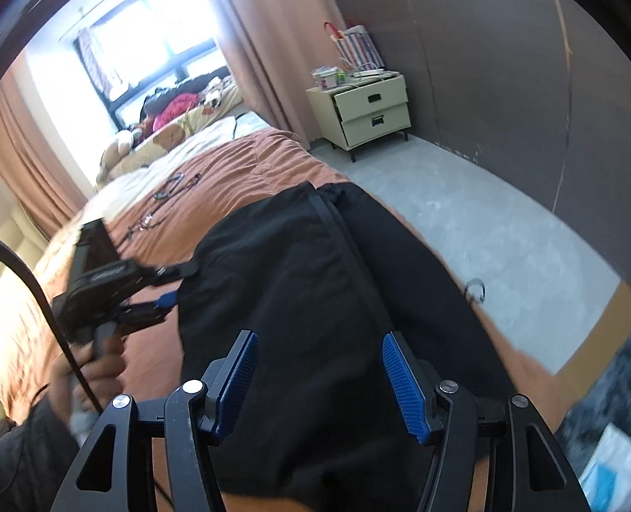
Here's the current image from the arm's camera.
Input: Could you estimate how far the surface at (x=208, y=404) is from the camera? A rough figure will do.
Output: 7 cm.
Input: Could you estimate how far the surface at (x=349, y=312) is from the camera? A rough figure will do.
Output: 20 cm.
Input: Could you estimate how far the surface at (x=518, y=159) is from the camera? A rough figure will do.
Output: 85 cm.
Input: Could you estimate how far the surface at (x=367, y=132) is from the camera? A rough figure will do.
Output: 136 cm.
Input: Could you estimate how far the surface at (x=323, y=223) is from the camera? A rough figure will do.
Output: 26 cm.
Input: Could you estimate how far the surface at (x=414, y=136) is from the camera? A rough figure will do.
Output: 151 cm.
Input: So how far is the surface at (x=518, y=159) from the surface at (x=414, y=136)? A rough figure will do.
Output: 79 cm.
Input: At what distance from the camera does the surface at (x=458, y=63) appear? A rough figure will do.
Output: 84 cm.
